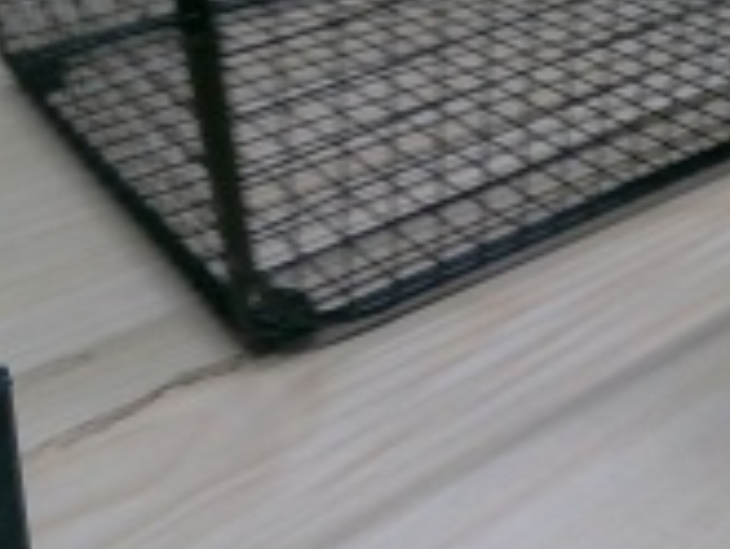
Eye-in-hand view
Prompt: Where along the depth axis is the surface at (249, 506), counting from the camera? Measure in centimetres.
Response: The depth is 19.1 cm.

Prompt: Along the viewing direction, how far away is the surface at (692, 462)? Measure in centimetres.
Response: 19.5 cm.

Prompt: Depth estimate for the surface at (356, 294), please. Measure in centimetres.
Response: Around 24.3 cm.

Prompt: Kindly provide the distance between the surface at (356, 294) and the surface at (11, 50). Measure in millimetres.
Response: Around 199 mm.

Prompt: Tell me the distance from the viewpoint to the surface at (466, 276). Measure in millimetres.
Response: Roughly 247 mm from the viewpoint.

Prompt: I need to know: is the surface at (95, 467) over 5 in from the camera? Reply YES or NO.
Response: YES

